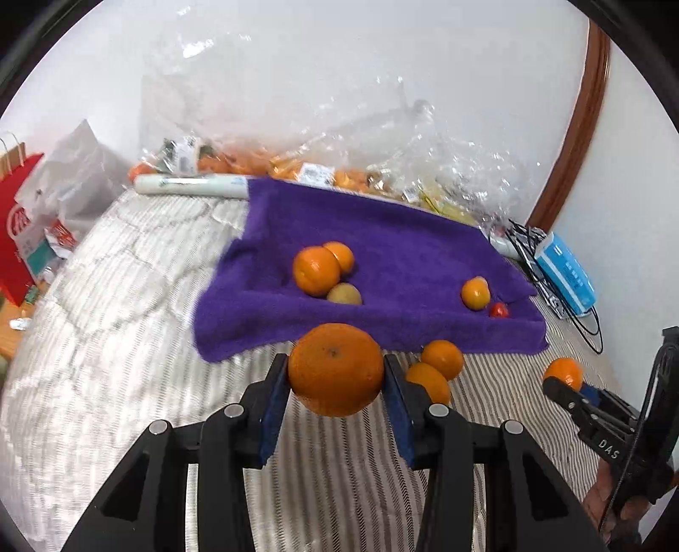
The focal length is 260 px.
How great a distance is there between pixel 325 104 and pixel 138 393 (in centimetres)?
44.5

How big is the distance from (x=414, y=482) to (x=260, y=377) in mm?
127

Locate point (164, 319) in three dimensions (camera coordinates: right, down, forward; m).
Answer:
(-0.138, 0.020, 0.178)

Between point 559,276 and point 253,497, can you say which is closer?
point 253,497

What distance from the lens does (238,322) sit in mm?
163

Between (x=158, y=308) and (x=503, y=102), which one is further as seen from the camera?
(x=503, y=102)

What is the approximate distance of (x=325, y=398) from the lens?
99 millimetres

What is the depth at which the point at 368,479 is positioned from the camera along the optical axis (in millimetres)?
132

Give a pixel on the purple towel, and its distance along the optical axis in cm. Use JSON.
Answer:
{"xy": [395, 238], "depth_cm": 33.6}

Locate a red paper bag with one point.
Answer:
(17, 238)

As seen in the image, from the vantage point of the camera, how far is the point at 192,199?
0.312 metres

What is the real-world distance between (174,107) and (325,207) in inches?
9.96

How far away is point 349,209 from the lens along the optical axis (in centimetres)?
33.1

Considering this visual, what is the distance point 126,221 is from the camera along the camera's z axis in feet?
0.813

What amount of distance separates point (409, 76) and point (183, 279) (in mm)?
497

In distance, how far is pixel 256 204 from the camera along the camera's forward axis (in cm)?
26.8

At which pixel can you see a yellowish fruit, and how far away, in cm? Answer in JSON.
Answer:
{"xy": [345, 293], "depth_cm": 20.7}

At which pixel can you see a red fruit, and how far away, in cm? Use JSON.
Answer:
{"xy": [499, 310], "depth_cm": 25.6}

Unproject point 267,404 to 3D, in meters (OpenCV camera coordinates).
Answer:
(-0.023, 0.037, 0.081)

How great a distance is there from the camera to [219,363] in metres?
0.167

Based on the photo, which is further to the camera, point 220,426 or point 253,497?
point 253,497
